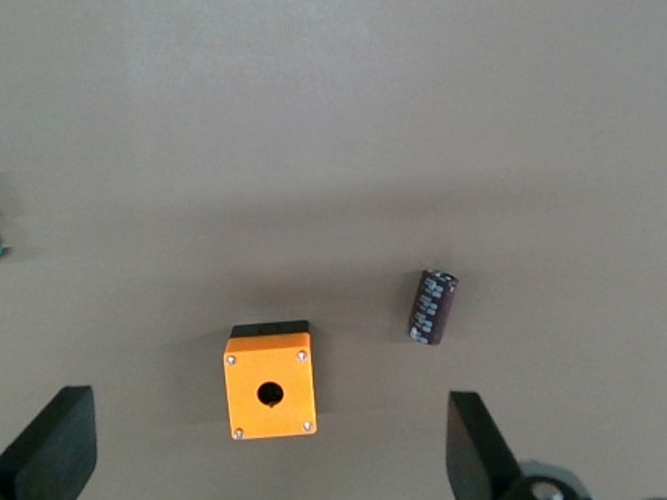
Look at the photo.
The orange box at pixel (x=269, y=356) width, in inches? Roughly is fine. approx. 3 in
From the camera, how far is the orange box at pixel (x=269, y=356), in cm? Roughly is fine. approx. 50 cm
